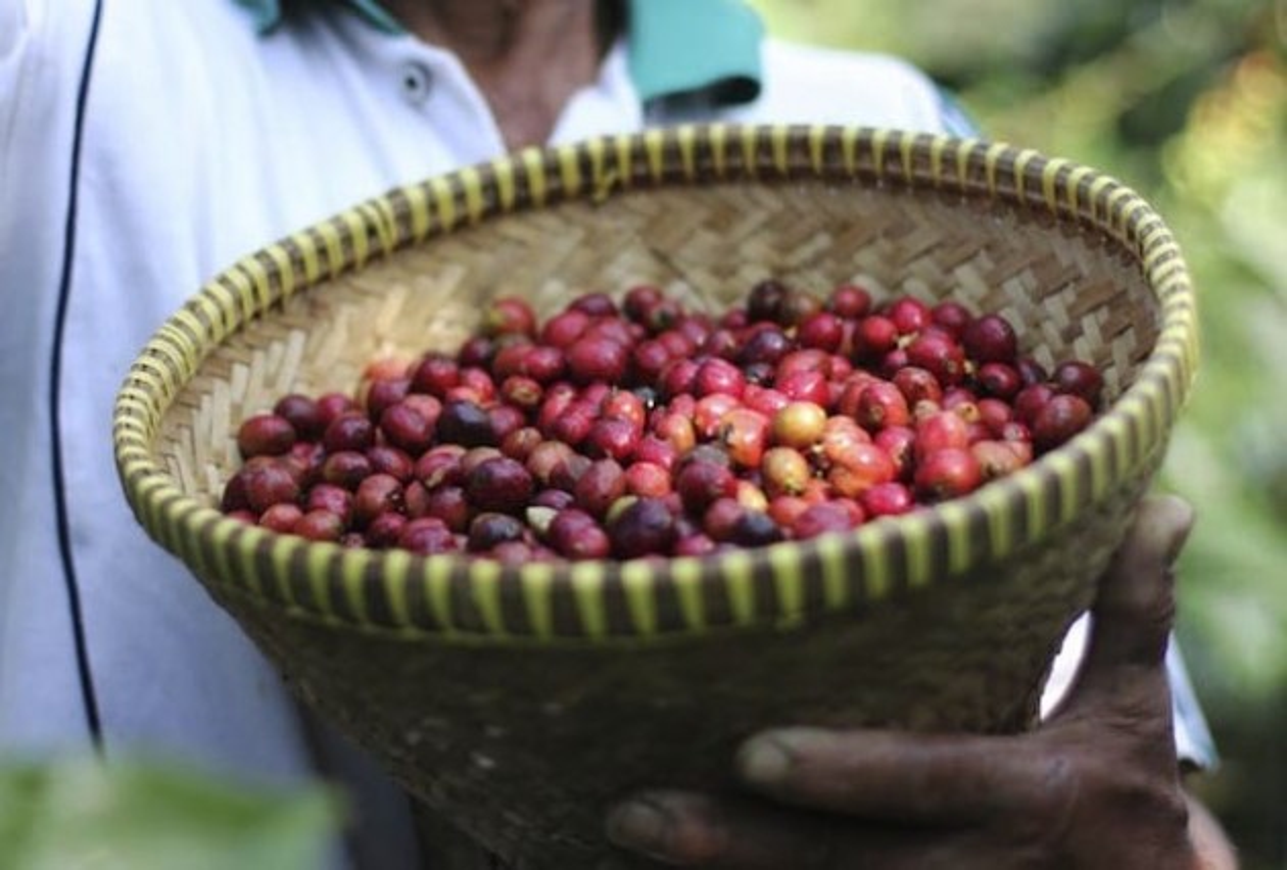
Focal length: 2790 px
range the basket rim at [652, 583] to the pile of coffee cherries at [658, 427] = 172 mm
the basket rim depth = 610 mm
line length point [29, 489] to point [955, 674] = 301 mm
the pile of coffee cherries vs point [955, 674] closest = point [955, 674]
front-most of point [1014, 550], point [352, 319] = point [1014, 550]
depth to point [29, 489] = 821 mm
